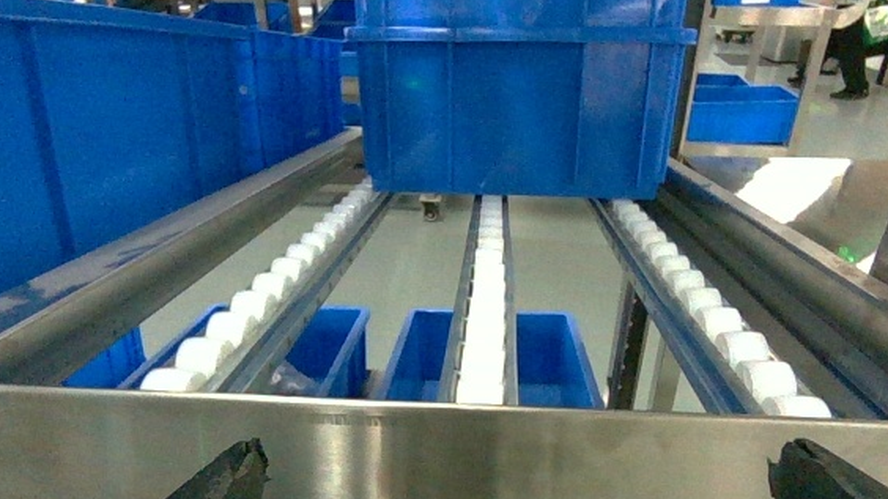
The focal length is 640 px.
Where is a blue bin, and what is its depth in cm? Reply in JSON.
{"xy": [473, 112], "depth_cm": 66.2}
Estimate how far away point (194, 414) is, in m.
0.24
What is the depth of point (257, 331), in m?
0.38
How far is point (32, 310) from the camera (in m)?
0.32
